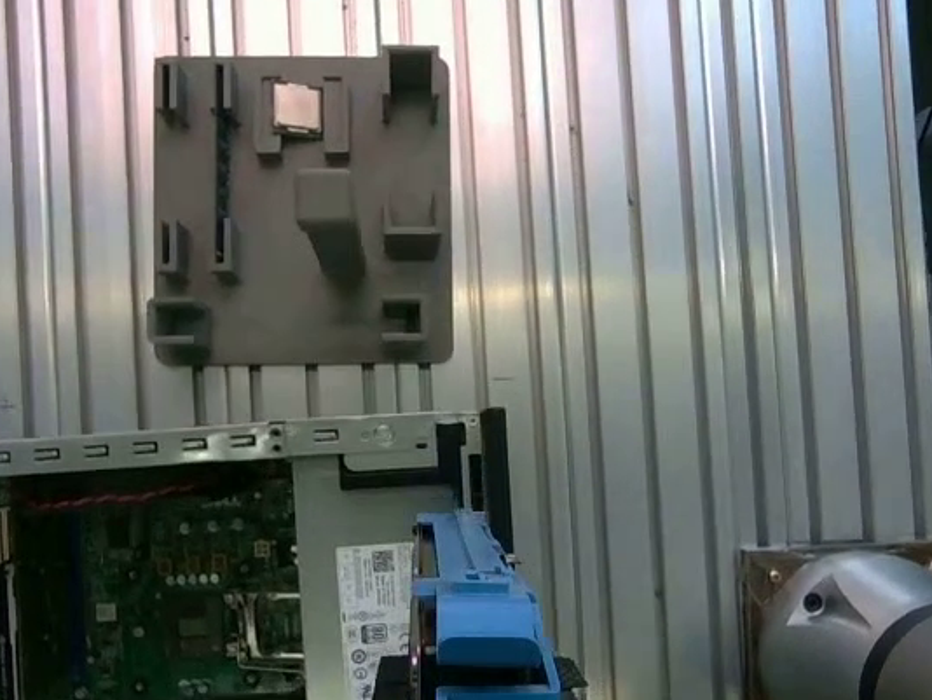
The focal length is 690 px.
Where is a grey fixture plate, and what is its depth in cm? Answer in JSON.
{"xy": [328, 187], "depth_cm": 34.6}
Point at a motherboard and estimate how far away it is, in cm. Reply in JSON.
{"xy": [130, 636], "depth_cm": 46.3}
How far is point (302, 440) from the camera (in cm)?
31.8
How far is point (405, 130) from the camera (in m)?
0.487
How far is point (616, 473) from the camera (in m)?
0.496
